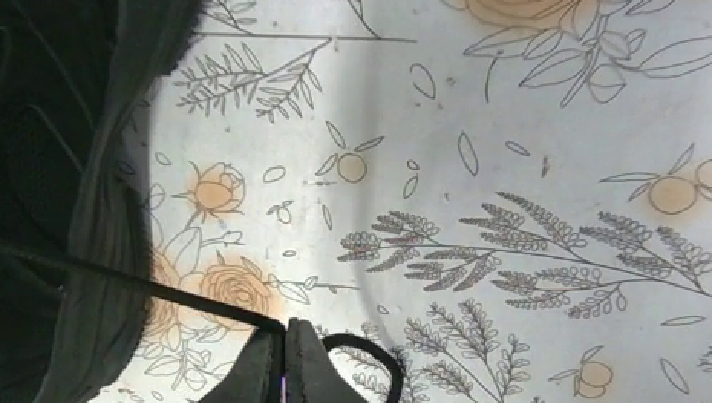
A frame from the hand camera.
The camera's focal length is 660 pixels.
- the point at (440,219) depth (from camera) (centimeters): 20.6
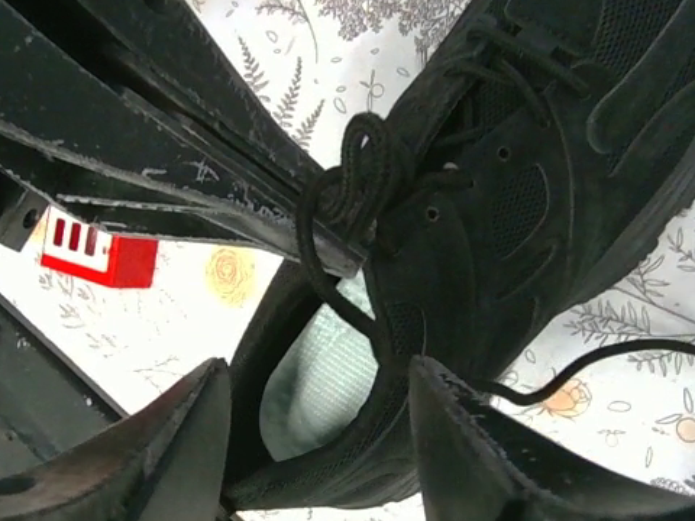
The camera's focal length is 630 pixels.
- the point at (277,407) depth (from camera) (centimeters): 24.9
